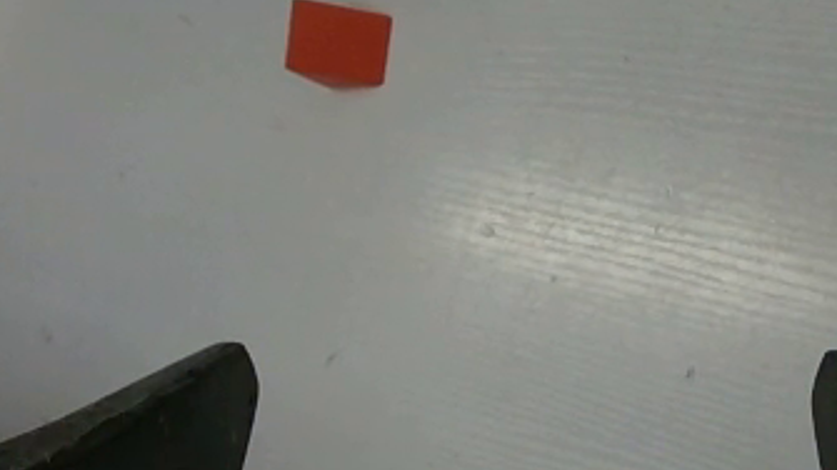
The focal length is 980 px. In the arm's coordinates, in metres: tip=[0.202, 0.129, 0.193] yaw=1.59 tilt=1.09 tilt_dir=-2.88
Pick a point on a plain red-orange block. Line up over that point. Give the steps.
Plain red-orange block: at (336, 41)
Where the gripper would land: (798, 393)
Offset right in the image ≈ -0.171 m
Offset up in the image ≈ 0.137 m
Image right, in the arm's axes = (cos(yaw), sin(yaw)) = (cos(1.59), sin(1.59)) = (-0.019, 1.000)
Image up, in the arm's axes = (-sin(yaw), cos(yaw)) = (-1.000, -0.019)
Move = offset right · image right + offset up · image up = -0.171 · (-0.019, 1.000) + 0.137 · (-1.000, -0.019) = (-0.134, -0.174) m
Target = tip + move = (0.202, 0.129) + (-0.134, -0.174) = (0.068, -0.045) m
Length of the move = √((-0.134)² + (-0.174)²) = 0.220 m
Lined up to begin with (within 0.02 m)? 0.220 ≥ 0.02, so no
